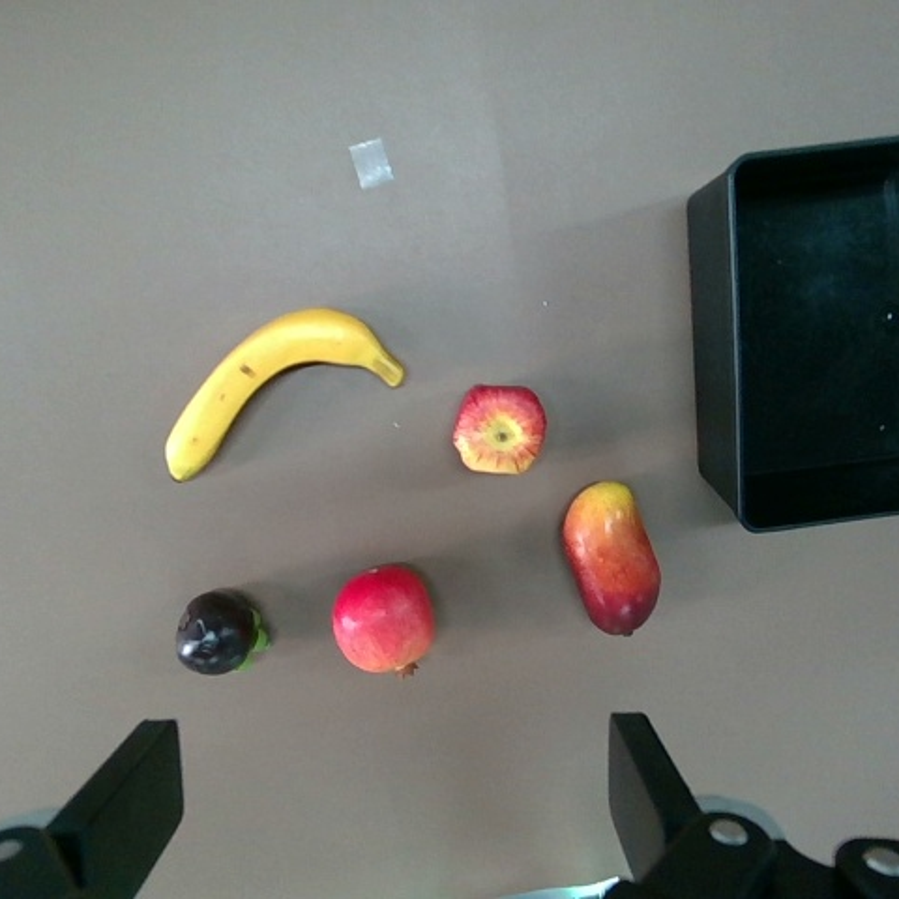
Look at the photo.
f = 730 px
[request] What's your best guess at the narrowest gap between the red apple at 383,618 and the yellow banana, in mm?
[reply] 126
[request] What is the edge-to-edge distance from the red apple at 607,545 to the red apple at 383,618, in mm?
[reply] 108
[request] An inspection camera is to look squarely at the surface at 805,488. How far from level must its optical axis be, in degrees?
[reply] 3
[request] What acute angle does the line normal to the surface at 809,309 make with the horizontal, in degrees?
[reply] 89
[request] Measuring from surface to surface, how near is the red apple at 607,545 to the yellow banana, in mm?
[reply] 157
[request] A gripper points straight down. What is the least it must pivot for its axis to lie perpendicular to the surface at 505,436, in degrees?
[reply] 7
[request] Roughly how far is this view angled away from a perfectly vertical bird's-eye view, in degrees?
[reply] 13
